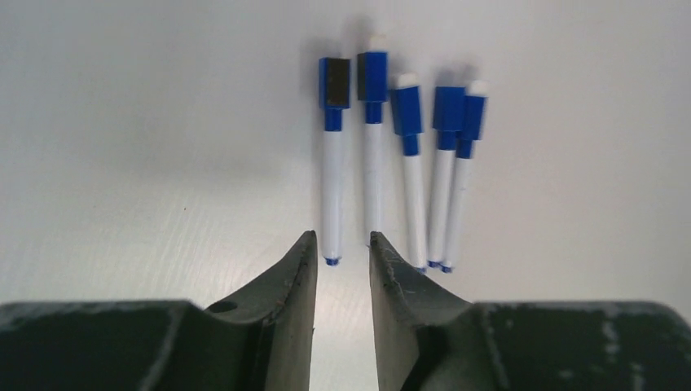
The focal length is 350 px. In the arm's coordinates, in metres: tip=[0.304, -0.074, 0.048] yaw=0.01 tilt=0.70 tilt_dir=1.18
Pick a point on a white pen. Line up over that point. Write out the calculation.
White pen: at (334, 67)
Spot straight below the gripper: (321, 213)
Offset right in the picture ≈ 0.005 m
Offset up in the picture ≈ 0.072 m
Picture right, in the arm's axes = (cos(yaw), sin(yaw)) = (cos(0.01), sin(0.01)) = (1.000, 0.010)
Picture up, in the arm's axes = (-sin(yaw), cos(yaw)) = (-0.010, 1.000)
Move = offset right × picture right + offset up × picture up = 0.005 × (1.000, 0.010) + 0.072 × (-0.010, 1.000) = (0.004, 0.072) m
New position = tip + move = (0.304, -0.074) + (0.004, 0.072) = (0.308, -0.002) m
Length of the move = √(0.004² + 0.072²) = 0.072 m
Lined up to begin with (within 0.02 m)? 0.072 ≥ 0.02, so no
